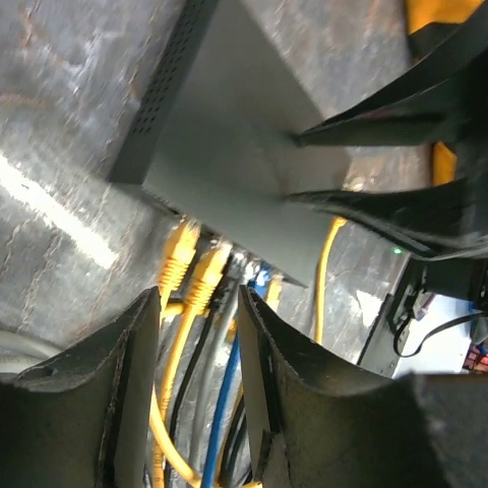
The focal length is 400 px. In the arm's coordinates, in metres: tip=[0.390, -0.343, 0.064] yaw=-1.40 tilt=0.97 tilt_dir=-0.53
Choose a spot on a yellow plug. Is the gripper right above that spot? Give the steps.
Yellow plug: at (179, 251)
Spot straight below the gripper: (118, 268)
Gap right in the picture ≈ 0.023 m
Gap up in the picture ≈ 0.007 m
Picture right, in the arm's axes = (cos(yaw), sin(yaw)) = (cos(-1.40), sin(-1.40)) = (0.170, -0.985)
Picture up, in the arm's axes = (-sin(yaw), cos(yaw)) = (0.985, 0.170)
Move = gap right × picture right + gap up × picture up = 0.023 × (0.170, -0.985) + 0.007 × (0.985, 0.170) = (0.011, -0.021) m
Goal = tip + move = (0.390, -0.343) + (0.011, -0.021) = (0.401, -0.364) m
Length of the move = √(0.011² + (-0.021)²) = 0.024 m
Lined up (within 0.02 m)? 0.024 ≥ 0.02, so no
